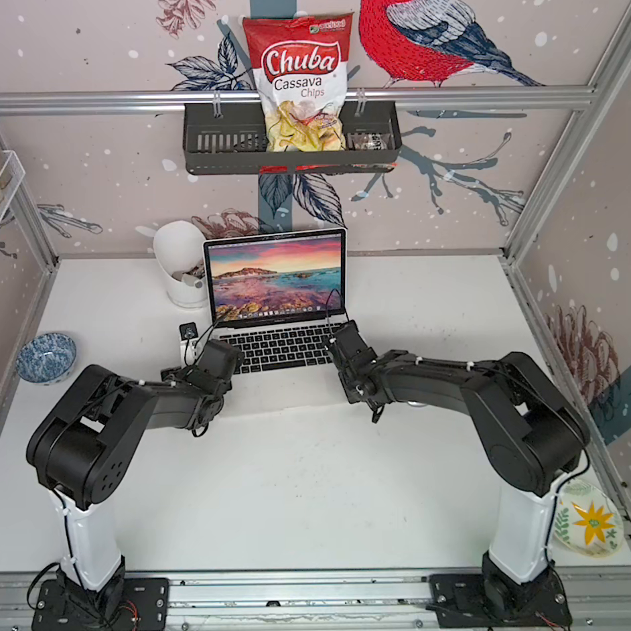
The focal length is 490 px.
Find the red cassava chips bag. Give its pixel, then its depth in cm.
(303, 82), 84.0 cm
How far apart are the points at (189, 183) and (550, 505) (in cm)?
91.4
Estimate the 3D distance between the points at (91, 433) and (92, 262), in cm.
79.6
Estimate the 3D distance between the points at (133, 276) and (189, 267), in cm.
19.6
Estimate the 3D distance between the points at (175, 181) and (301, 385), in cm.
55.0
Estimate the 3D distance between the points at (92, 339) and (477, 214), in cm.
97.6
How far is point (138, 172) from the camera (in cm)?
110.1
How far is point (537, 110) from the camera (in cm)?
99.8
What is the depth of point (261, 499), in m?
0.856
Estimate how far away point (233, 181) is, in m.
1.143
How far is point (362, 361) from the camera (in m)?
0.802
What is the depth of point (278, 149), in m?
0.885
